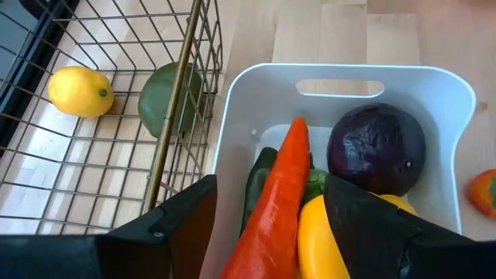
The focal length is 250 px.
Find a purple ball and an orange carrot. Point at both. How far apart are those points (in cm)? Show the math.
Purple ball: pixel (377, 147), depth ≈ 15.1 cm
Orange carrot: pixel (280, 202), depth ≈ 15.0 cm
Difference across the image ≈ 6.7 cm
Depth difference = 15.1 - 15.0 = 0.1 cm
Total distance = sqrt(difference across the image^2 + depth difference^2) = sqrt(6.7^2 + 0.1^2) = 6.7 cm
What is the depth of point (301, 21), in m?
0.273
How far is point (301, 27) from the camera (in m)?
0.270
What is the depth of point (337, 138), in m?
0.166
